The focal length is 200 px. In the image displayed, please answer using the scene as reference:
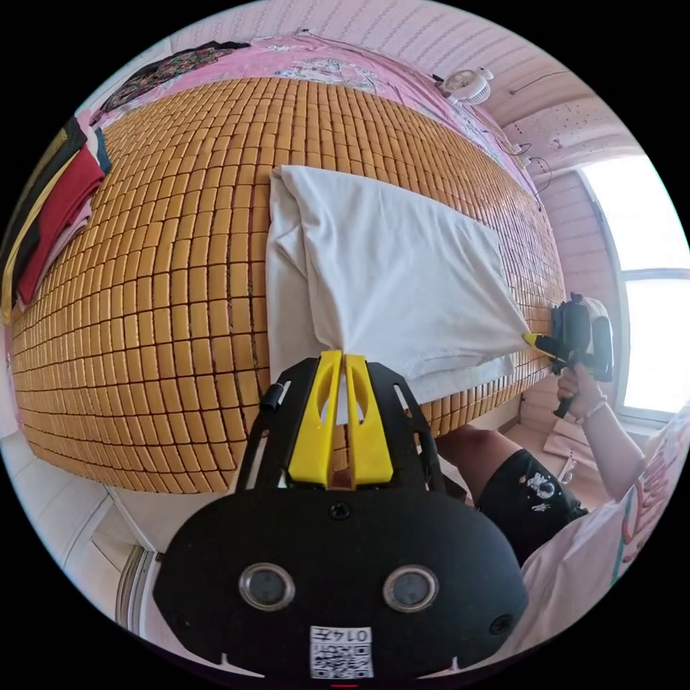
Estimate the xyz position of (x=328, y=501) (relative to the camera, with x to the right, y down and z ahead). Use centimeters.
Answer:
(-0.5, 4.2, 4.8)

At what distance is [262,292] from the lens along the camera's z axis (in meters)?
0.208

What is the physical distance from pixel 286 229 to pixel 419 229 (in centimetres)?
20.1

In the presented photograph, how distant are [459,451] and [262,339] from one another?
20.85 inches

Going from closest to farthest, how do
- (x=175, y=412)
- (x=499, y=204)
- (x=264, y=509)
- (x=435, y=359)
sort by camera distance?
(x=264, y=509) < (x=175, y=412) < (x=435, y=359) < (x=499, y=204)

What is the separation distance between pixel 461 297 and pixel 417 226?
134 mm

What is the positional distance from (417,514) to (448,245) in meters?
0.371

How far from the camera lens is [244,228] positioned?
0.640 ft

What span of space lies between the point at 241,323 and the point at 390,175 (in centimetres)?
34.4

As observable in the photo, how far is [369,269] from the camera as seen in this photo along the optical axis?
9.65 inches

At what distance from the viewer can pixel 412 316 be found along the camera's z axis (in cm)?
27.2

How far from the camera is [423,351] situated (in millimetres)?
277

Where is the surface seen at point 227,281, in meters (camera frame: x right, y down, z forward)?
(-0.132, -0.078, 0.192)

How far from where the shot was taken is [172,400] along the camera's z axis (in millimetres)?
174

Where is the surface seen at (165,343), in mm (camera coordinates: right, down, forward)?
(-203, -9, 171)

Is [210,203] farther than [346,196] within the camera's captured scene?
No

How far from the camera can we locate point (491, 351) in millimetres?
293

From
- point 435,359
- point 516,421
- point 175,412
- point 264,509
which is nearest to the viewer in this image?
point 264,509

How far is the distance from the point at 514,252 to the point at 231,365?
695mm

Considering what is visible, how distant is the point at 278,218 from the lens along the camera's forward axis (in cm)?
20.3

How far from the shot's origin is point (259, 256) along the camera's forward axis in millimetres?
203

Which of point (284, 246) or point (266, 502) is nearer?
point (266, 502)

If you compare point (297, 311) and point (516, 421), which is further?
point (516, 421)
